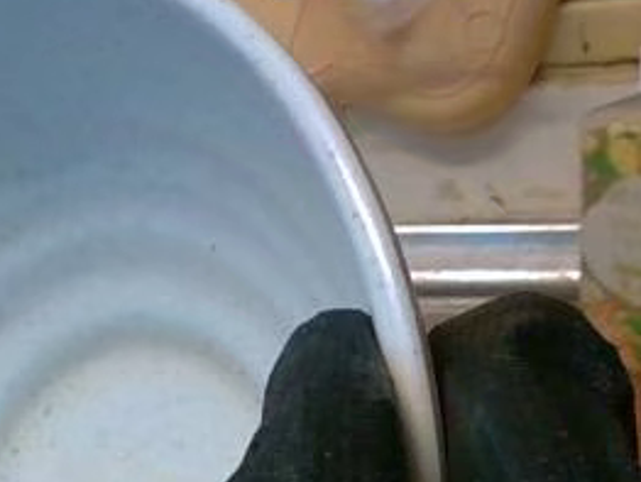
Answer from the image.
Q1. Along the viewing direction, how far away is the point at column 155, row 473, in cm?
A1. 15.1 centimetres.

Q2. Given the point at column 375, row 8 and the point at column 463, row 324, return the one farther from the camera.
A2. The point at column 375, row 8.

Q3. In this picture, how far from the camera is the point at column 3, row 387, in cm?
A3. 17.1 centimetres.

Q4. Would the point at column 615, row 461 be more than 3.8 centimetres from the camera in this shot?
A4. Yes.

